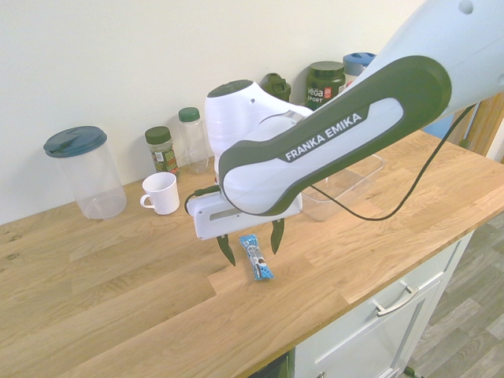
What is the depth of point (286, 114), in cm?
40.2
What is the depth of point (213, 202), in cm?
51.1
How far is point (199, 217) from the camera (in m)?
0.517
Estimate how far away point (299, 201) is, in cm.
55.3
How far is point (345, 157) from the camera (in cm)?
28.7
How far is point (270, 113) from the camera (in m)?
0.408
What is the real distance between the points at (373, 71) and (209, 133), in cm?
25.0
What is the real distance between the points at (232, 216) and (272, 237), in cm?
11.5
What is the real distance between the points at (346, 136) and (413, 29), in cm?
9.9
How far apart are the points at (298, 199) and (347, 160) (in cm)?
26.5
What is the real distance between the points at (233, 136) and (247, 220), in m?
0.176
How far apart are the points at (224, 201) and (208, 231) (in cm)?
6.7
